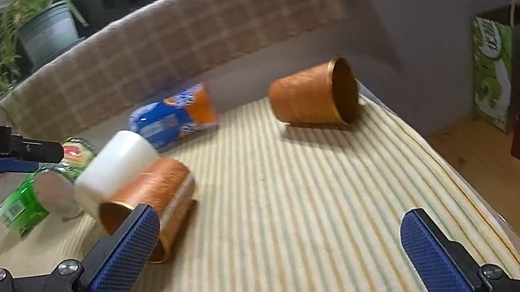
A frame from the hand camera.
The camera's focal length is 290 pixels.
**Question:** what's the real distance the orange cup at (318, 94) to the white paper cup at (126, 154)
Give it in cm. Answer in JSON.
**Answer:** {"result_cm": 21.6}

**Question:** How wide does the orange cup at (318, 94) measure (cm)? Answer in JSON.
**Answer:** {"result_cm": 5.9}

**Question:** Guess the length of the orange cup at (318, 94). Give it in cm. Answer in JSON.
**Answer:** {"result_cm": 10.0}

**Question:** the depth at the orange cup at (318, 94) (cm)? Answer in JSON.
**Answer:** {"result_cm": 28.6}

